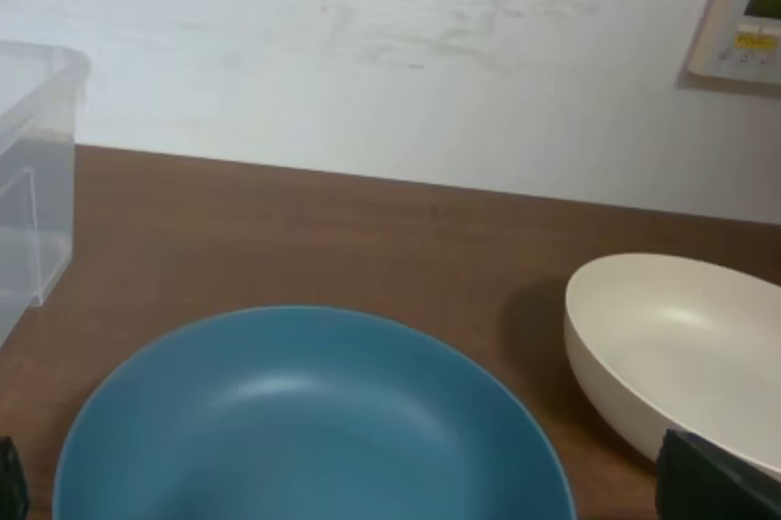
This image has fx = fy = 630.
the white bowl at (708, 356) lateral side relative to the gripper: Right.
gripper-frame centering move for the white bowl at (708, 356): Right 25.7 cm and down 17.6 cm.
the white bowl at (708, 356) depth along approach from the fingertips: 28.3 cm.
